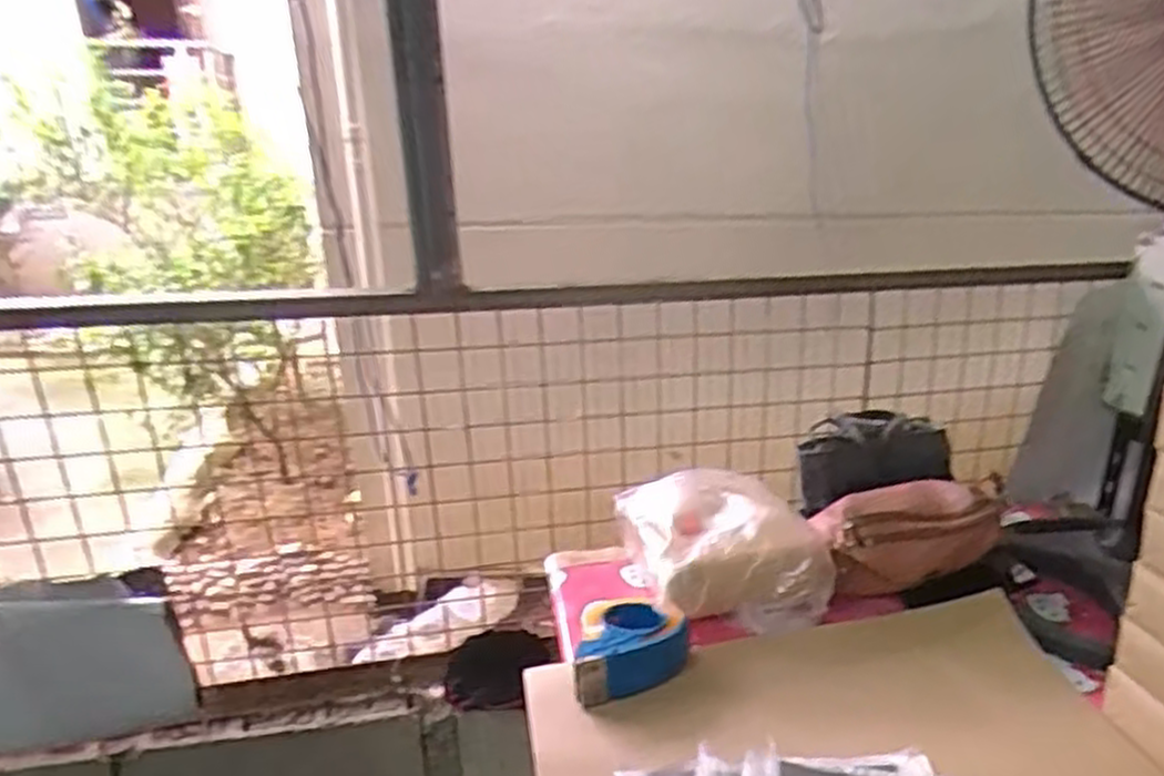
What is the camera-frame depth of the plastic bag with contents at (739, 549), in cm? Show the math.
Opposite edges: (620, 527), (836, 570)
True span parallel to the image plane: about 30.3 cm
Span in pixels = sqrt((836 - 620)^2 + (570 - 527)^2) = 220 px
Focal length: about 870 px
Distance from the camera = focal length * true span / span in pixels = 870 * 30.3 / 220 = 119.8 cm
